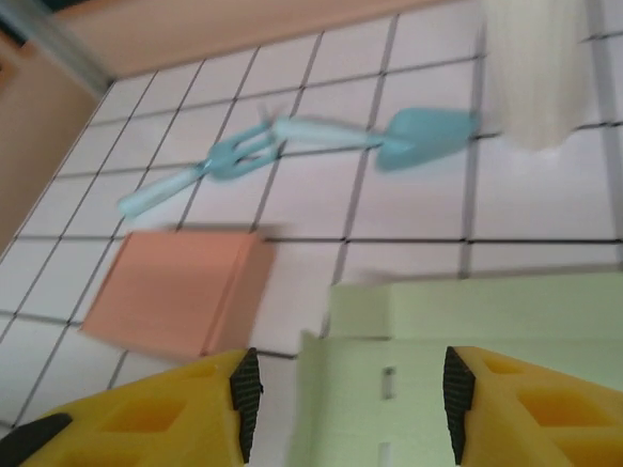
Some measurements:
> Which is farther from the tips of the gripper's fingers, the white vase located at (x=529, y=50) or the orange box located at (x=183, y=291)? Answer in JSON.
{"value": "orange box"}
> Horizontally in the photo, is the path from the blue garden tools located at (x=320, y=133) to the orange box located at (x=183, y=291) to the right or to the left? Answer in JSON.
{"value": "left"}
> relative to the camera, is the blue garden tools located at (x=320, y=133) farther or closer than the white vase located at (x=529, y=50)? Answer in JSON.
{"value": "farther"}
